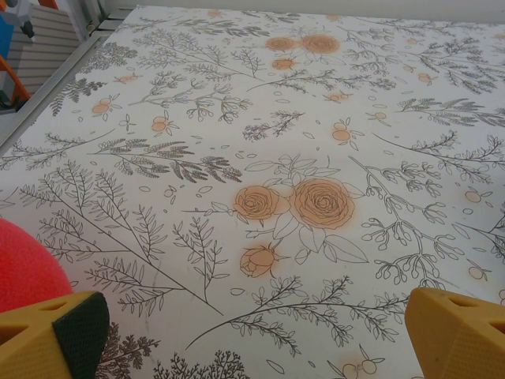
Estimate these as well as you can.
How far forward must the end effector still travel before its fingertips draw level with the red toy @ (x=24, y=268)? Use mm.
16 mm.
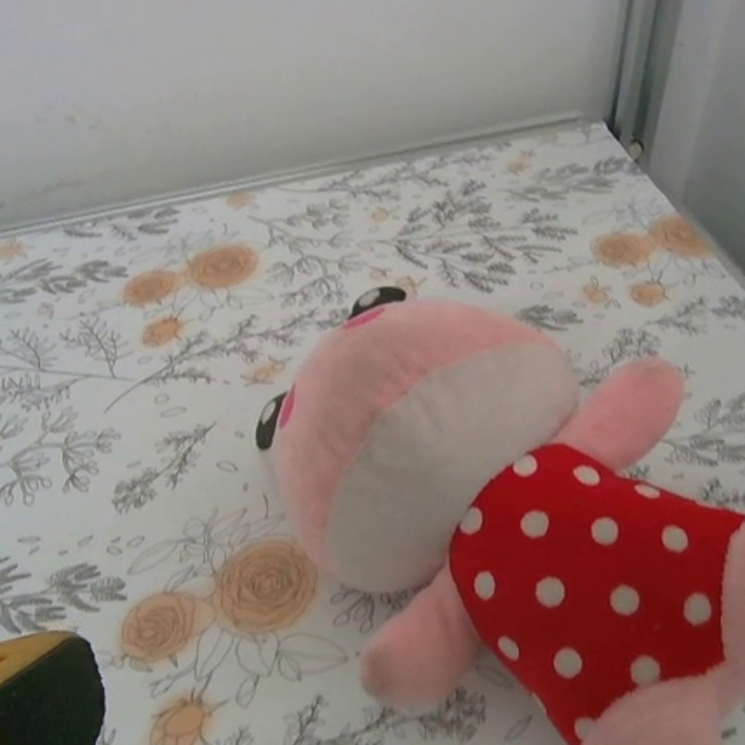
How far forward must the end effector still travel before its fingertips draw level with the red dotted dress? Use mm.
85 mm.
